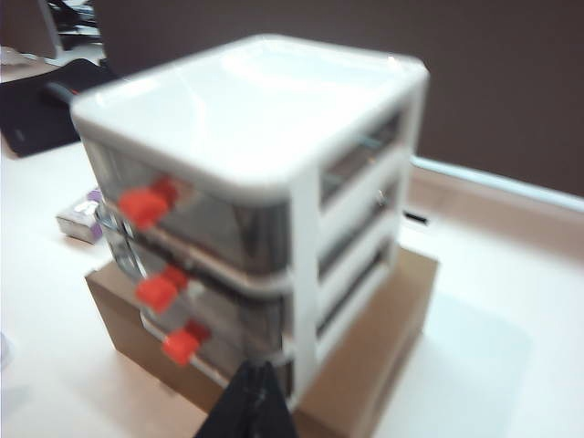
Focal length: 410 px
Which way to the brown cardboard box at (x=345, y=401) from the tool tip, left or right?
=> Right
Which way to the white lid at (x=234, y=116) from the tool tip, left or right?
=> Left
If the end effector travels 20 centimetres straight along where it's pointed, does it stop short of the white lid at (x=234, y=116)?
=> No
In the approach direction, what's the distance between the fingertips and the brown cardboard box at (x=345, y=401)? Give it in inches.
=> 3.8 inches
